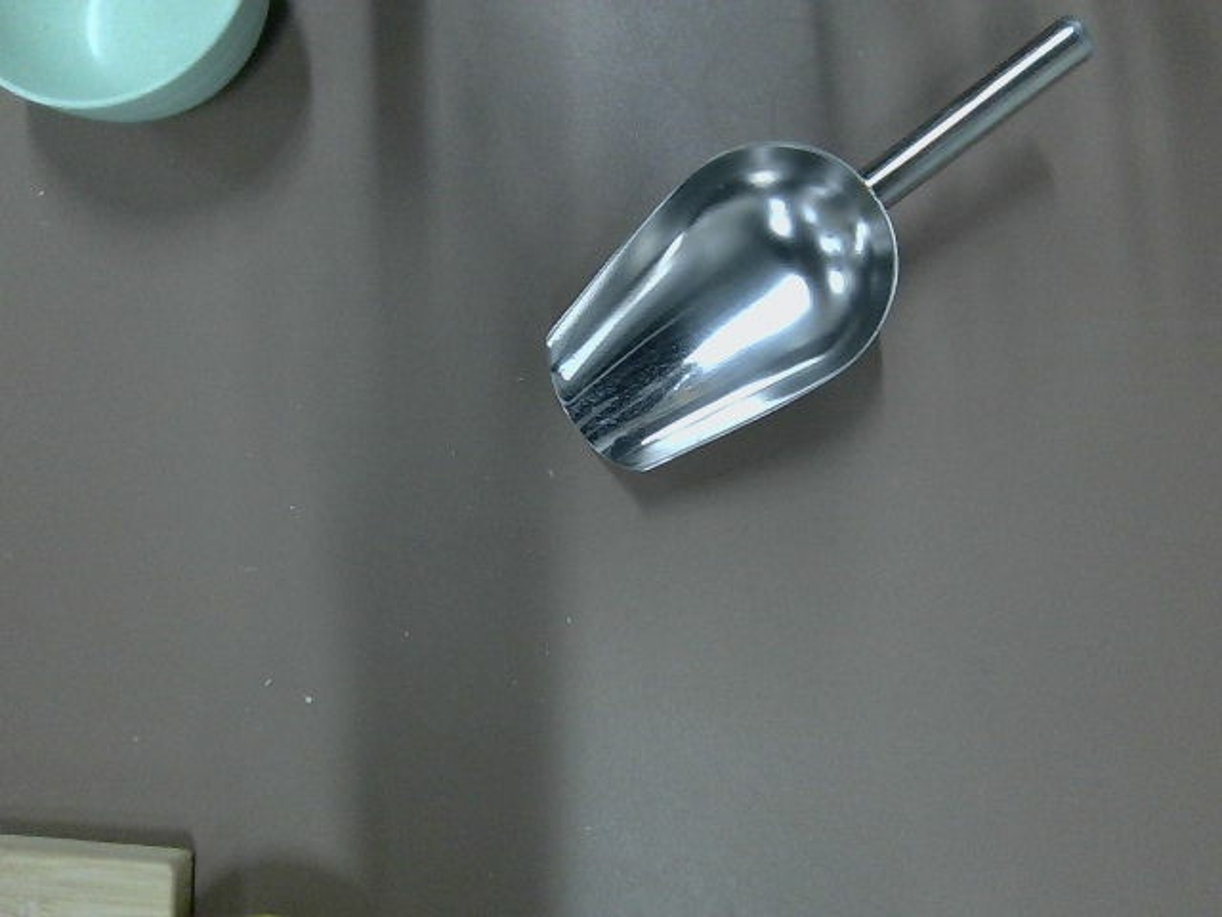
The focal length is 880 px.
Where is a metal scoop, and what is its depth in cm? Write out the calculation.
Location: (736, 308)
Edges: (564, 408), (1085, 60)
Size in pixels = sqrt((1085 - 564)^2 + (408 - 60)^2) = 627 px
Real size ≈ 23.5 cm
Distance from the camera = focal length * real size / size in pixels = 880 * 23.5 / 627 = 33.0 cm
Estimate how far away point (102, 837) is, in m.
0.38
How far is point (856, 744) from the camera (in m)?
0.36
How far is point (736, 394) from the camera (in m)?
0.34
